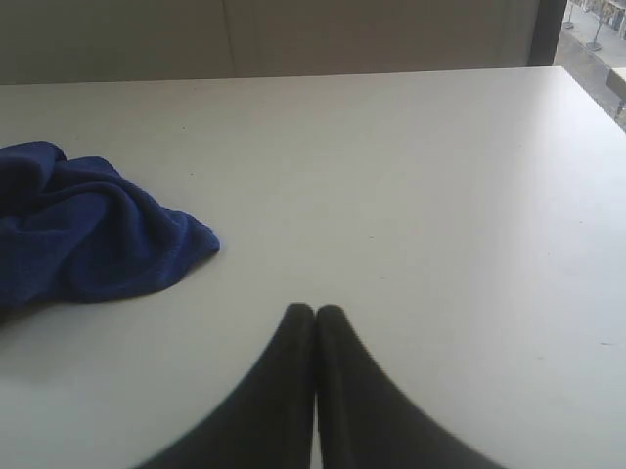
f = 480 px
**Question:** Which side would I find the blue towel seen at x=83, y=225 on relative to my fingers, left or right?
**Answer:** Left.

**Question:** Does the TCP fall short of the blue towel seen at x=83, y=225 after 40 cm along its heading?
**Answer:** No.

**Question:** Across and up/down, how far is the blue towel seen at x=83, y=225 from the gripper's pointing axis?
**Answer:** Left: 15.8 cm, then down: 5.2 cm.

